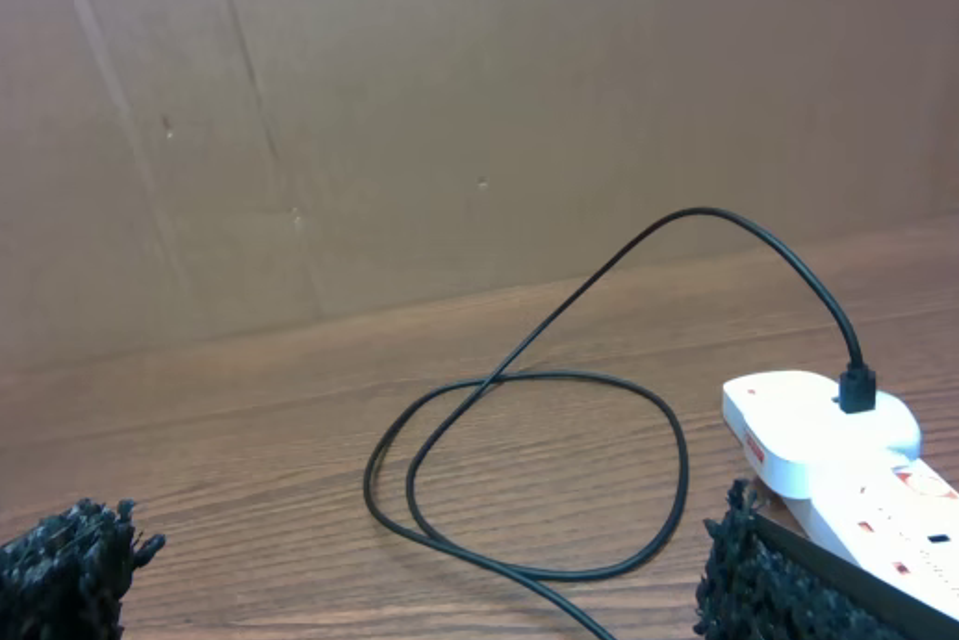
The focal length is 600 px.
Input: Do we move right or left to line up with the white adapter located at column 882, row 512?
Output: Right.
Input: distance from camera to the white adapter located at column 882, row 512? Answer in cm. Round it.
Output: 27 cm.
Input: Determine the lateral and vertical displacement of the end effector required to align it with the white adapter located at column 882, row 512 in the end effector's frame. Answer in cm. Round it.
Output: Right 21 cm, down 12 cm.
